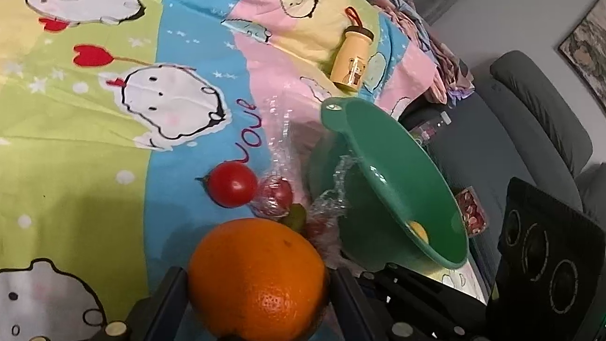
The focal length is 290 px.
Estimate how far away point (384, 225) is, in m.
0.201
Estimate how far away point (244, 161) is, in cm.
24.2
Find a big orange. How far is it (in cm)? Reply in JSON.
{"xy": [258, 283], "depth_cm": 10.0}
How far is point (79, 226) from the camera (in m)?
0.131
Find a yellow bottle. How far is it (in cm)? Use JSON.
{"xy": [352, 57], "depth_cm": 51.5}
